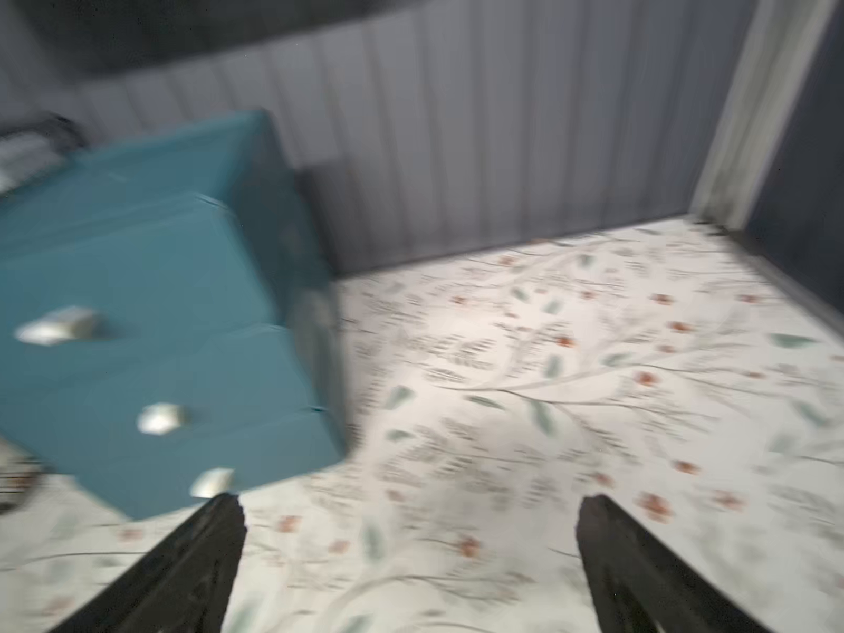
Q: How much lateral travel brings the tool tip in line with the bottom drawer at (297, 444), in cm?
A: 9.4cm left
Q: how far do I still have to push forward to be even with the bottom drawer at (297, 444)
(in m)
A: Roughly 0.140m
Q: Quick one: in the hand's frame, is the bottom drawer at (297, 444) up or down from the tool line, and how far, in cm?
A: 12.2cm down
